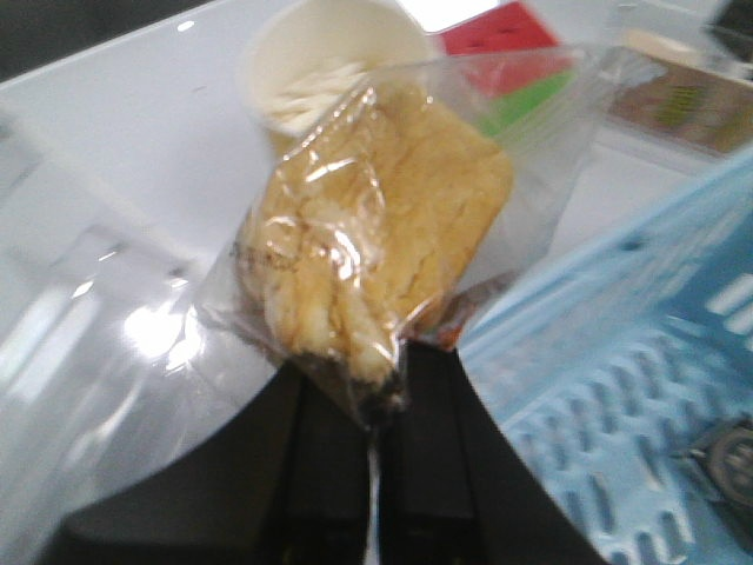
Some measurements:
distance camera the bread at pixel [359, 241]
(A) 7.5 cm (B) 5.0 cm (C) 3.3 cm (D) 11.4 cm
D
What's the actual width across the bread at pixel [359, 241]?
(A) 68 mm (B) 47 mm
B
